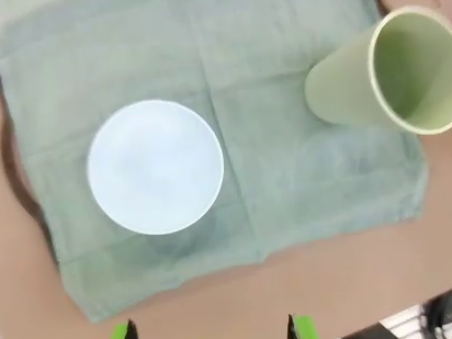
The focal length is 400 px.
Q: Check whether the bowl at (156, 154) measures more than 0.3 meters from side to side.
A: no
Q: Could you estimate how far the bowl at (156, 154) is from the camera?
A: 0.349 meters
